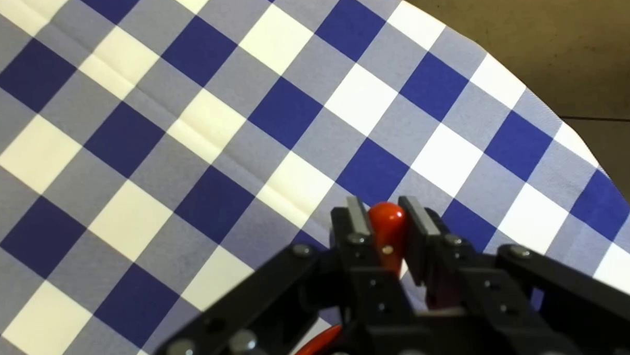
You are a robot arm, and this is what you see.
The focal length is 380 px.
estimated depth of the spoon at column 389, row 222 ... 15.2 cm
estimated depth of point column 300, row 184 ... 29.0 cm
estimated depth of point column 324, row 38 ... 31.0 cm
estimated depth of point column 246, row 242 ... 28.0 cm
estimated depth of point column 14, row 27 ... 29.2 cm
